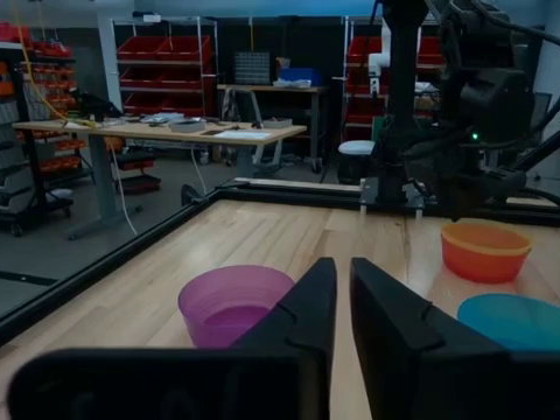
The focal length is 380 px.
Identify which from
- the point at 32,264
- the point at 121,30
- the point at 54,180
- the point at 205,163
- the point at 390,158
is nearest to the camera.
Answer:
the point at 390,158

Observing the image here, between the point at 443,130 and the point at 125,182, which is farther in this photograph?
the point at 125,182

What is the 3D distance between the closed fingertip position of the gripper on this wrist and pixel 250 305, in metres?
0.33

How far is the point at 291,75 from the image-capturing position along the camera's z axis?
3790mm

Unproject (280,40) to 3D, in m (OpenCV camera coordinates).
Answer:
(0.013, -1.785, 3.990)

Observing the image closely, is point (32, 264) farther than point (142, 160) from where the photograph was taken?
No

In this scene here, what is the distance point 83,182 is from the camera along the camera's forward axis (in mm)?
4087

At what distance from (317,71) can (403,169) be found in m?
3.38

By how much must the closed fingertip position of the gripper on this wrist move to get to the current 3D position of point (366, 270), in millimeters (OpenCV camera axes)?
(2, -5, -15)

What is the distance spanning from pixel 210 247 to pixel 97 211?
121.15 inches

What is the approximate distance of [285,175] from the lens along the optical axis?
11.859 ft

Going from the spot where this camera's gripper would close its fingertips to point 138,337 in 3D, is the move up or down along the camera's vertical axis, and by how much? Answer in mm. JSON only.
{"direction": "down", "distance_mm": 109}

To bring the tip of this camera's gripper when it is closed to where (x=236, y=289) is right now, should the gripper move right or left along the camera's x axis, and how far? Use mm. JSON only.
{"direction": "left", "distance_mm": 69}

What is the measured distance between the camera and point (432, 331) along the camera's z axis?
62mm

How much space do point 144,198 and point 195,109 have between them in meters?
1.40

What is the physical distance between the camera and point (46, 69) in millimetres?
3501

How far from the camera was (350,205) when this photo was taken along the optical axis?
30.03 inches

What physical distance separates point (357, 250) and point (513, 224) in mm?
328

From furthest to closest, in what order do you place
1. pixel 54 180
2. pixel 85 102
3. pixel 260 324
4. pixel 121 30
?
pixel 121 30 → pixel 54 180 → pixel 85 102 → pixel 260 324

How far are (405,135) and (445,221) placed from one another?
0.609 ft

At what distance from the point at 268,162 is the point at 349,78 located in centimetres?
115.6

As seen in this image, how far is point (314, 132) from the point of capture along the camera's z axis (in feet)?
12.47

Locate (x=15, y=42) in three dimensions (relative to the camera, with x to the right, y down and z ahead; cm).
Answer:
(-189.3, -120.6, 288.8)

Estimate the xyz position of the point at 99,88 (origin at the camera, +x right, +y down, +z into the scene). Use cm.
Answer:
(-229.3, -156.1, 504.3)

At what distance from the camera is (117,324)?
1.366 ft

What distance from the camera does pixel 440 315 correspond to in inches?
2.67

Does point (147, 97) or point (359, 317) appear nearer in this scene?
point (359, 317)
